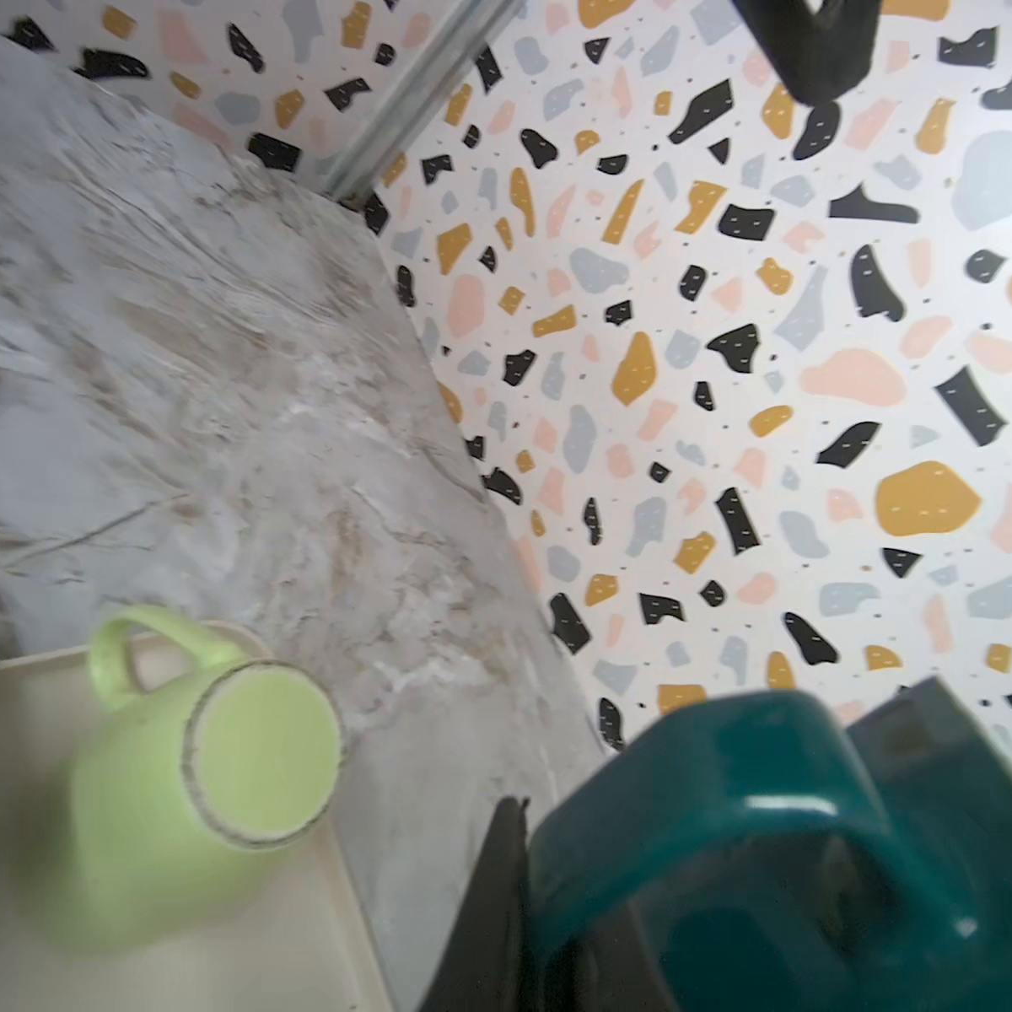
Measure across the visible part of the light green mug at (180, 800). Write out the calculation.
Actual size ≈ 8.5 cm
Opposite edges: (68, 763), (300, 840)
Apparent size = √((300 − 68)² + (840 − 763)²) = 244 px
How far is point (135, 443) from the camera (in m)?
0.317
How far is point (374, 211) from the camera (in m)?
0.671
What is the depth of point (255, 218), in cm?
49.6
